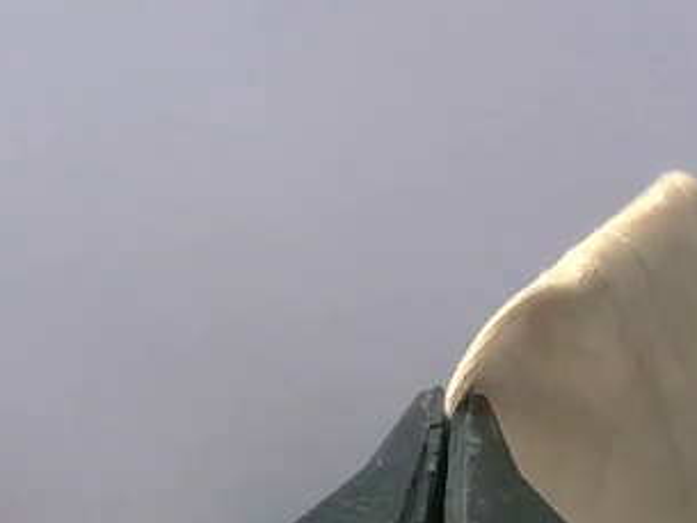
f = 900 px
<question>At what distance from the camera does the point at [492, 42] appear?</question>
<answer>27.0 in</answer>
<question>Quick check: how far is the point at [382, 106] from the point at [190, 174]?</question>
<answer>6.8 in</answer>
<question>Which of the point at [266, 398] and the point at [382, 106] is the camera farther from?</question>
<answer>the point at [266, 398]</answer>
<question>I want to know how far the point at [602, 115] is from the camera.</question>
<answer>27.4 in</answer>
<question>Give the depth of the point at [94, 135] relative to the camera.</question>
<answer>30.4 in</answer>
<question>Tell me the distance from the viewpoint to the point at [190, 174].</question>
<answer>30.5 in</answer>
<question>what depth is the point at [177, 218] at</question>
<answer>31.3 in</answer>
